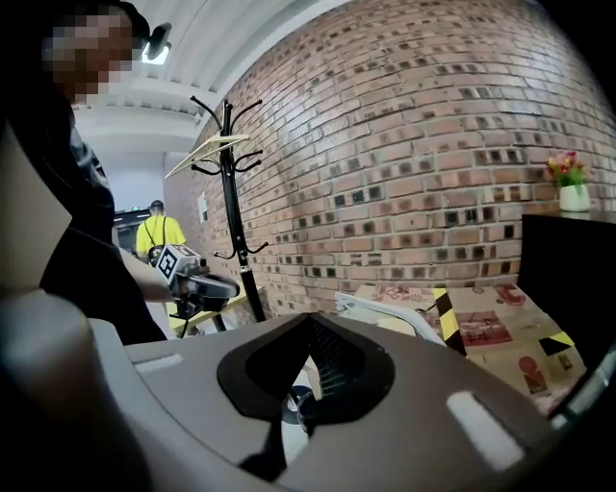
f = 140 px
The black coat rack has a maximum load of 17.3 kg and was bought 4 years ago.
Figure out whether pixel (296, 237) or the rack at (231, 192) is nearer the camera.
The rack at (231, 192), it seems.

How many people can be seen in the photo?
Two people

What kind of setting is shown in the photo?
It is an indoor room with a brick wall.

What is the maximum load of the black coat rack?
17.3 kg

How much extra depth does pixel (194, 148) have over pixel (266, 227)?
55.3 cm farther.

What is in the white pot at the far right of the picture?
Flowers

